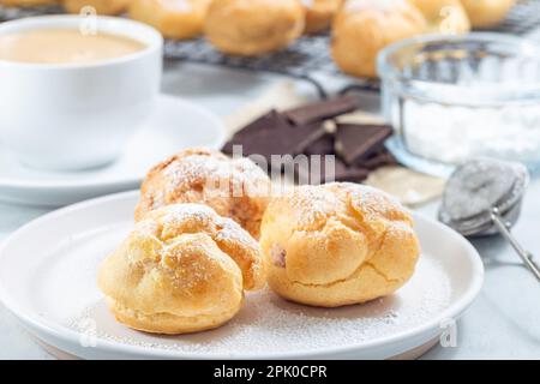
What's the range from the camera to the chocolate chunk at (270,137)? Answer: 71.6 cm
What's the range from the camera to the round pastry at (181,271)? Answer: 47.8 cm
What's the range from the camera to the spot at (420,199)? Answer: 65.0 cm
